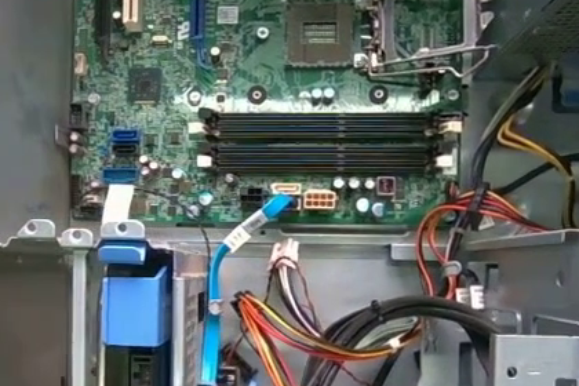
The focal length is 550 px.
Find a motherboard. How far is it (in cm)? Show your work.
Pixel: (254, 66)
Edge pixels: (75, 82), (463, 82)
Span in the image = 463 - 75 = 388 px
Real span ≈ 24.3 cm
Distance = focal length * real span / span in the image = 550 * 24.3 / 388 = 34.4 cm
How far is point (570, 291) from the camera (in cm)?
20.4
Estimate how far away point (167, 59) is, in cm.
34.6
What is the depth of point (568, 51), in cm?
29.4
